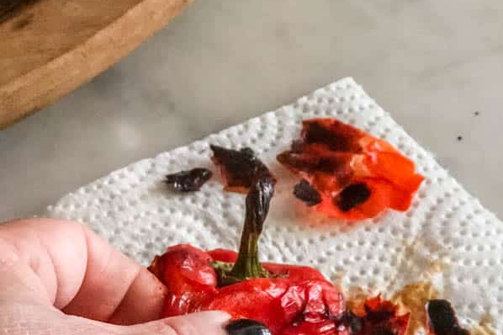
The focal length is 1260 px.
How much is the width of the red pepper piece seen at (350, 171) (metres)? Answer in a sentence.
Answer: It measures about 0.029 m.
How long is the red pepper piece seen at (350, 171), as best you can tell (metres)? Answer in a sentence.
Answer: It's about 0.045 m long.
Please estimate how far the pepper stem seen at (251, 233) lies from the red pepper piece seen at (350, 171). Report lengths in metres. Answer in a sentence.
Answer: The distance is about 0.077 m.
